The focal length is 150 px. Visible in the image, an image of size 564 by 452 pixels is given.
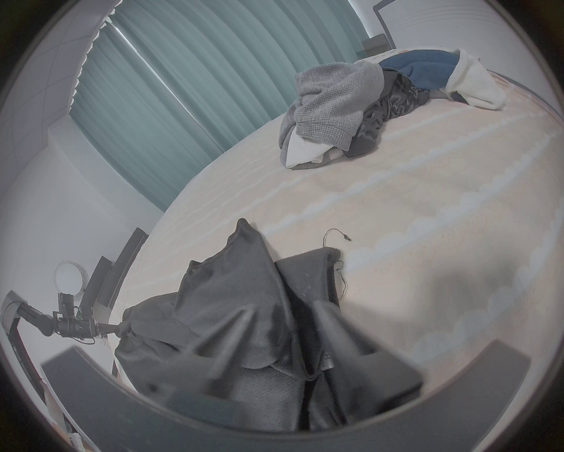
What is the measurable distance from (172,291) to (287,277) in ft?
0.84

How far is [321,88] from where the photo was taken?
0.17 m

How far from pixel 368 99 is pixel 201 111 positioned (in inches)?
60.61

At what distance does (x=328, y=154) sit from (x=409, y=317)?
8.34 inches

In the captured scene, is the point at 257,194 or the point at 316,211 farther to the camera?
the point at 257,194

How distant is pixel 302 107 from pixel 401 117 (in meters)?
0.19

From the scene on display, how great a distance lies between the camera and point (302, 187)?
213 millimetres

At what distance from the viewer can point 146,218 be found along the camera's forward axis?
6.186ft

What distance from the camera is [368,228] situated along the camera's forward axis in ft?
0.40

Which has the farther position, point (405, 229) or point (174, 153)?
point (174, 153)

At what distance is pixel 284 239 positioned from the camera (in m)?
0.17

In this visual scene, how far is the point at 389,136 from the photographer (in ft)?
0.58

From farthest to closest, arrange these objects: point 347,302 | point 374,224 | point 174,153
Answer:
point 174,153
point 374,224
point 347,302

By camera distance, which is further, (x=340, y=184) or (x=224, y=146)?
(x=224, y=146)

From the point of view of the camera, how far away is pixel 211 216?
350 millimetres

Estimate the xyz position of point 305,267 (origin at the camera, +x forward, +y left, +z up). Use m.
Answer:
(0.130, -0.021, -0.037)

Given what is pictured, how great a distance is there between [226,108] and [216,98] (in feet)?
0.41

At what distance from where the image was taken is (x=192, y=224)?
407 millimetres

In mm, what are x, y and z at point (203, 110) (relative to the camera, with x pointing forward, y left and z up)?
(1093, 721, 1056)

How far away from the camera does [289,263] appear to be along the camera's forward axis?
144 millimetres

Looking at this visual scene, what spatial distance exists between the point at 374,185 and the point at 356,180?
0.082ft

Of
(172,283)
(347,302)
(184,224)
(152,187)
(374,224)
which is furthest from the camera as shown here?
(152,187)

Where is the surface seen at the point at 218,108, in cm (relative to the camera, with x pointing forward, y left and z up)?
(108.6, 56.7, 105.0)
